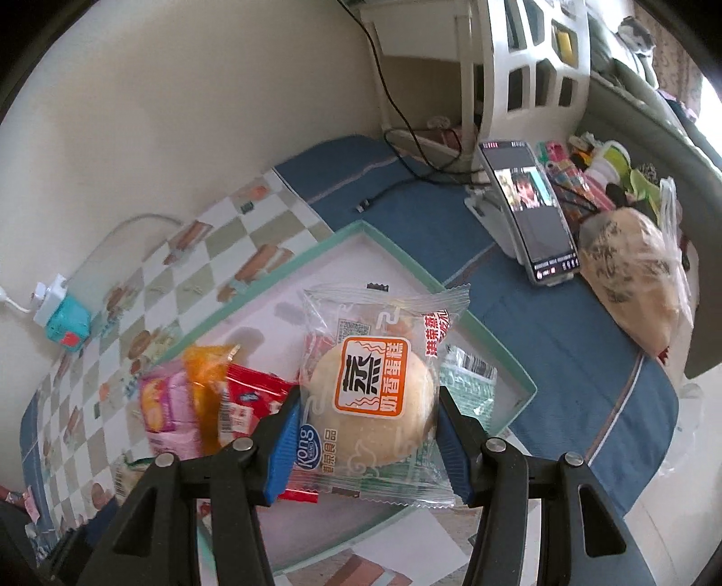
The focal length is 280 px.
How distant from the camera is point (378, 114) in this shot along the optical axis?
1.526 feet

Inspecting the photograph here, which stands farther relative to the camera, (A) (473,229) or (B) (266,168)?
(B) (266,168)

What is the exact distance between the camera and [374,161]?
0.390 metres

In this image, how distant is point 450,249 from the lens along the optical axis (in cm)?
28.0

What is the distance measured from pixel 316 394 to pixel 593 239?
319 mm

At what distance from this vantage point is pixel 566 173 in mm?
244

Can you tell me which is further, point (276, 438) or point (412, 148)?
point (412, 148)

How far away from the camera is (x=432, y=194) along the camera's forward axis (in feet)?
1.083

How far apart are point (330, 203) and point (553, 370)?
0.326m

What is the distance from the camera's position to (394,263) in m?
0.269

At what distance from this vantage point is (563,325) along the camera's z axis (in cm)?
21.8

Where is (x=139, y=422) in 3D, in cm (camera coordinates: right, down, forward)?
(-26.7, 12.4, 22.9)

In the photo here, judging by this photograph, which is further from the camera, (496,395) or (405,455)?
(496,395)

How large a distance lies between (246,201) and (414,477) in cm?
43.2

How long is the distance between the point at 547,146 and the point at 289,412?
1.780 ft

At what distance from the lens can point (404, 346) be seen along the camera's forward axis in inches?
4.13

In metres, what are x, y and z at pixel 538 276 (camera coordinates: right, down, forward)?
(0.166, -0.040, 0.228)

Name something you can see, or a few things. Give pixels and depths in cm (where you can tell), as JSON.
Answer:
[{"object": "bagged loaf", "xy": [631, 279]}, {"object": "orange label", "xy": [372, 401], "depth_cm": 9.8}, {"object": "stand", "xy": [505, 227]}]
